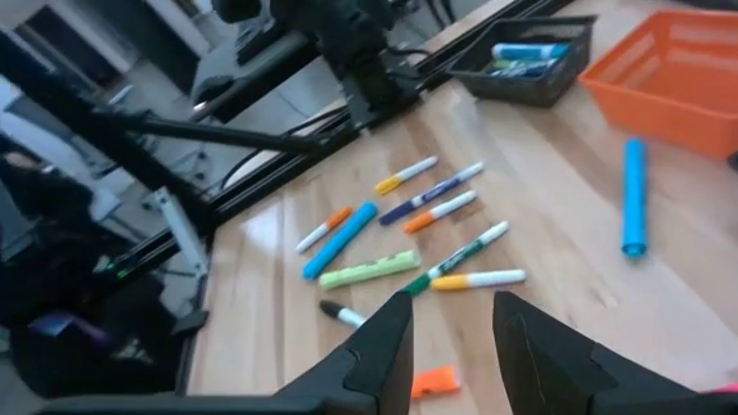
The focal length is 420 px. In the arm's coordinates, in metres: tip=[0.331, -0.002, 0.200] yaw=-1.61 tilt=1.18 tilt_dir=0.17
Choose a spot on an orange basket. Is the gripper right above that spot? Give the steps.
Orange basket: pixel (698, 81)
Going straight down, the gripper lands: below the image
Offset right in the image: about 0.196 m
Offset up in the image: about 0.320 m
Image right, in the arm's axes = (cos(yaw), sin(yaw)) = (cos(-1.61), sin(-1.61)) = (-0.039, -0.999)
Image up, in the arm's axes = (-sin(yaw), cos(yaw)) = (0.999, -0.039)
Move = offset right * image right + offset up * image up = 0.196 * (-0.039, -0.999) + 0.320 * (0.999, -0.039) = (0.312, -0.208) m
New position = tip + move = (0.331, -0.002) + (0.312, -0.208) = (0.643, -0.210) m
Distance to move = sqrt(0.312^2 + (-0.208)^2) = 0.375 m
Lined up (within 0.02 m)? 0.375 >= 0.02, so no
